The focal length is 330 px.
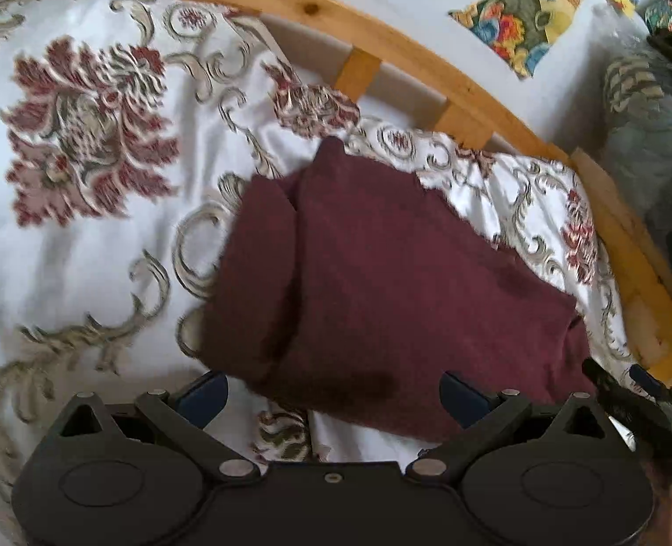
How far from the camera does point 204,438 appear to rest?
0.07 meters

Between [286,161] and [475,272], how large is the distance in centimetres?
22.5

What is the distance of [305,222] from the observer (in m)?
0.24

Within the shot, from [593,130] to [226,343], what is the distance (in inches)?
37.73

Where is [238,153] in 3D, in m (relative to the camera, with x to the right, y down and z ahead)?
(-0.087, -0.109, 0.274)

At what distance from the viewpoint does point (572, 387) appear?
29.7 cm

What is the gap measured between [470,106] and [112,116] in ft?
1.72

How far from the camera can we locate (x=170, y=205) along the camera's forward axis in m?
0.21

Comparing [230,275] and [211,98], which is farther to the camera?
[211,98]

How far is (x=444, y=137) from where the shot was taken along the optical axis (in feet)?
1.63

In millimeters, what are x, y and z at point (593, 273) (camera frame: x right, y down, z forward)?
(487, -8, 482)

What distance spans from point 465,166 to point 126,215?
462 mm

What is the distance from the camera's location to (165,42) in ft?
0.74

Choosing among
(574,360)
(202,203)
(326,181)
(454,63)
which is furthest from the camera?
(454,63)

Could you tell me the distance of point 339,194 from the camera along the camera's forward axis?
0.917 feet

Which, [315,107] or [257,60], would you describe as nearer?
[257,60]

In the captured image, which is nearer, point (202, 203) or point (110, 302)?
point (110, 302)

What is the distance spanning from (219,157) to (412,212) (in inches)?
7.42

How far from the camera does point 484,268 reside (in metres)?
0.34

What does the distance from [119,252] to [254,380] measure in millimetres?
111

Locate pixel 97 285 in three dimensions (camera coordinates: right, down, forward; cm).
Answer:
(-13.1, 0.5, 14.6)

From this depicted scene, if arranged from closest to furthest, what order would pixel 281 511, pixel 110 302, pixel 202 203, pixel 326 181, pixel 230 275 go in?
pixel 281 511
pixel 110 302
pixel 230 275
pixel 202 203
pixel 326 181

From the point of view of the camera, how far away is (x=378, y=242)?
276 millimetres
